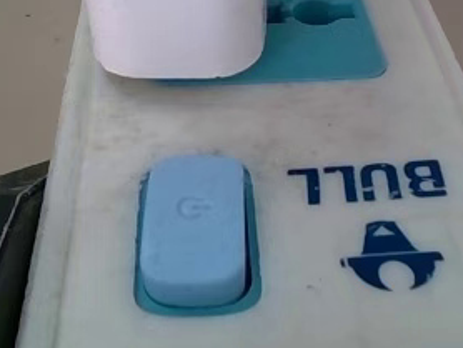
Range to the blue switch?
6.9 cm
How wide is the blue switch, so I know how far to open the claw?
1.1 cm
